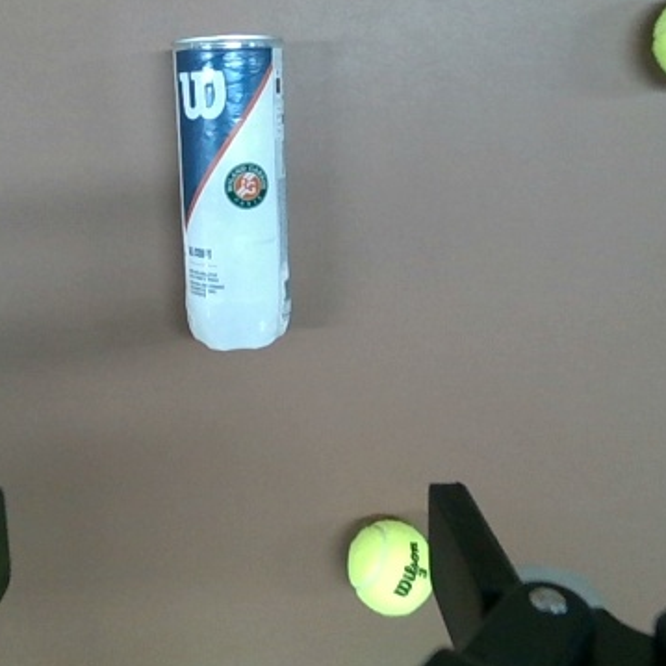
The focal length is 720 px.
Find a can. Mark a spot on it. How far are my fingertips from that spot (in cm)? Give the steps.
Where the fingertips would meet: pixel (218, 496), depth ≈ 16.4 cm
Can: pixel (230, 121), depth ≈ 45.4 cm
Forward = object depth − fingertip depth = 45.4 − 16.4 = 29.0 cm
Right of the fingertips ≈ -1.1 cm
Down from the fingertips ≈ -13.1 cm
Distance = √(forward² + right² + down²) = √(29.0² + (-1.1)² + (-13.1)²) = 31.8 cm
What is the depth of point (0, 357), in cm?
56.6
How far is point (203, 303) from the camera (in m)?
0.486
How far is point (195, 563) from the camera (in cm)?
60.1
